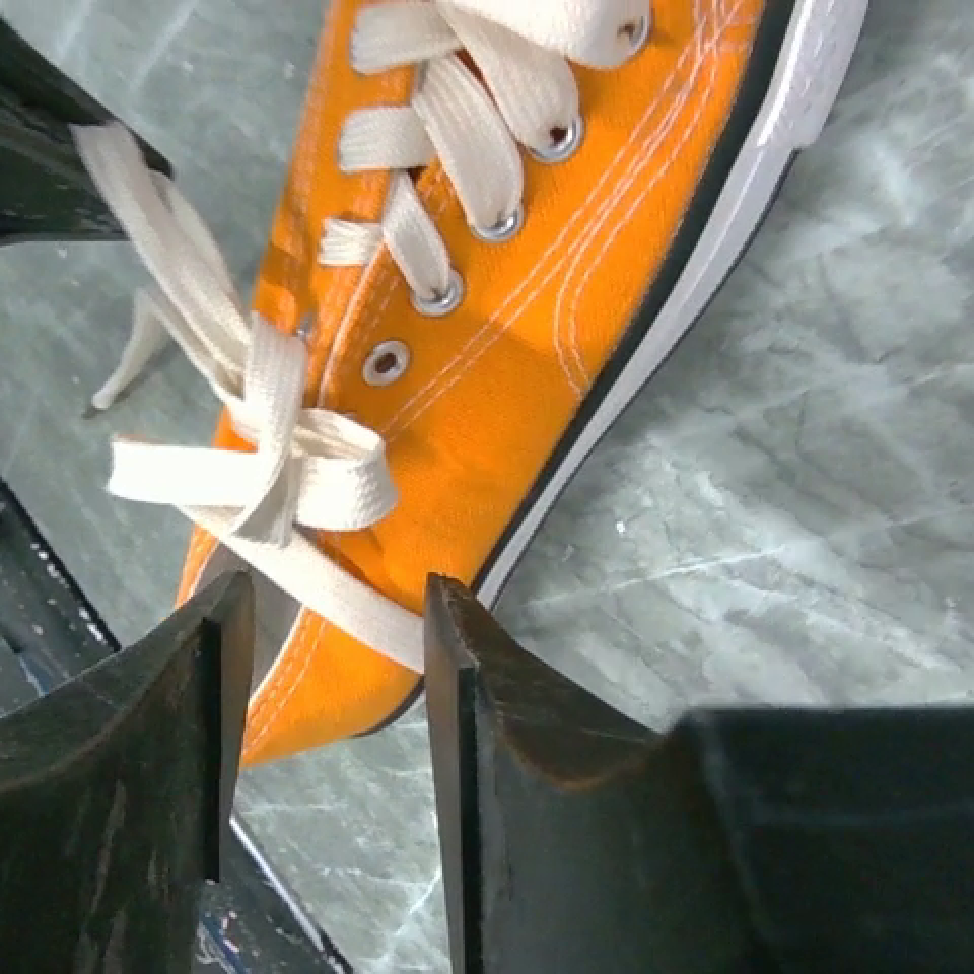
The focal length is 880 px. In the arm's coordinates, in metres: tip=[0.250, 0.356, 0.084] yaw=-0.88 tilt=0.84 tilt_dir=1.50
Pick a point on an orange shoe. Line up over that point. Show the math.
Orange shoe: at (550, 143)
Going straight down, the gripper lands at: (463, 528)
Gap right in the picture ≈ 0.017 m
Gap up in the picture ≈ 0.072 m
Picture right, in the arm's axes = (cos(yaw), sin(yaw)) = (cos(-0.88), sin(-0.88)) = (0.637, -0.771)
Picture up, in the arm's axes = (-sin(yaw), cos(yaw)) = (0.771, 0.637)
Move = gap right × picture right + gap up × picture up = 0.017 × (0.637, -0.771) + 0.072 × (0.771, 0.637) = (0.066, 0.033) m
Target = tip + move = (0.250, 0.356) + (0.066, 0.033) = (0.316, 0.389) m
Length of the move = √(0.066² + 0.033²) = 0.074 m
Already lined up (within 0.02 m)? 0.074 ≥ 0.02, so no
